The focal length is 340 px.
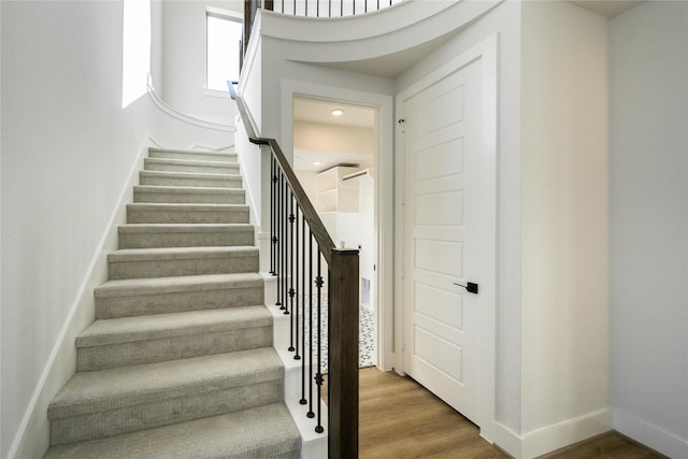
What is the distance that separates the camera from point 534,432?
1871 mm

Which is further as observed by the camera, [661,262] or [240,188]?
[240,188]

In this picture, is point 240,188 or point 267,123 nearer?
point 267,123

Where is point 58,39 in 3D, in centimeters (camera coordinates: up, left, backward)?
(83, 125, -151)

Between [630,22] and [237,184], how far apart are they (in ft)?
10.2

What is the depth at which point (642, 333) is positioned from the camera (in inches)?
78.0

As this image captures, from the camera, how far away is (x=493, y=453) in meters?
1.93

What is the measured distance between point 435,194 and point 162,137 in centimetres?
347

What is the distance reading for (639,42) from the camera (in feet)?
6.49

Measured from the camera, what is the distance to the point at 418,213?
2719 millimetres

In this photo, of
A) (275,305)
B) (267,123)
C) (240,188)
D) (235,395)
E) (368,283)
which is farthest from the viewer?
(368,283)

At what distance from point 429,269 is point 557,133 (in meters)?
1.21

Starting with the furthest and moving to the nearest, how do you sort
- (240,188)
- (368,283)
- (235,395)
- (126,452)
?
(368,283), (240,188), (235,395), (126,452)

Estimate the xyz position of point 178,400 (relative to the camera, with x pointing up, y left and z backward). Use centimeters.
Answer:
(-78, 75, -157)

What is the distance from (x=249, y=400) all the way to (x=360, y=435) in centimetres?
77

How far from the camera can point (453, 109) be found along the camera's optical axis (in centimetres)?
235

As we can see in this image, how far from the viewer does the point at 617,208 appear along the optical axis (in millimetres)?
2076

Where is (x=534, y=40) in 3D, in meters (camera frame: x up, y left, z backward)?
(1.03, -1.04, -1.87)

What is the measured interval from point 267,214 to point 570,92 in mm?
2067

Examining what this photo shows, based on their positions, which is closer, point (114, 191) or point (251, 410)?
point (251, 410)

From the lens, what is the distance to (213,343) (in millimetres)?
1877

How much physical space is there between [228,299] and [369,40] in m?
2.13

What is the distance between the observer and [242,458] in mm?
1400
